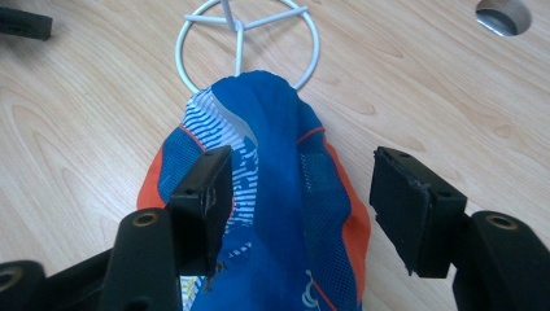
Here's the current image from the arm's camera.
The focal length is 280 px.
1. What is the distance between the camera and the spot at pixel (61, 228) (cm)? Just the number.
23
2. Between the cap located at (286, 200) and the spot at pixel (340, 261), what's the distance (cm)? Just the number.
7
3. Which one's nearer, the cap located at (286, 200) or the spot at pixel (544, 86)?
cap located at (286, 200)
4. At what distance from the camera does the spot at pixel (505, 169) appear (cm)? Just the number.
23
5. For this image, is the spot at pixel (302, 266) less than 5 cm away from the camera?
no
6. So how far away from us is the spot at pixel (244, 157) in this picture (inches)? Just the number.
7
